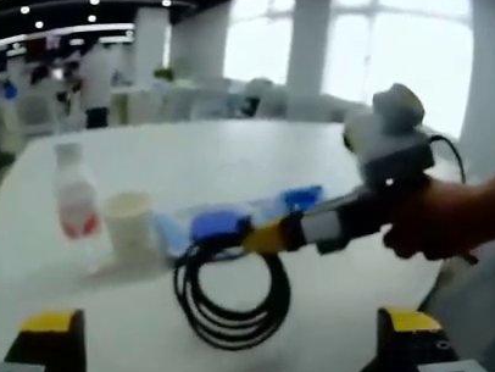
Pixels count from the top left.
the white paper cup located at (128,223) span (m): 0.09
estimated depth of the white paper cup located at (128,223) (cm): 30
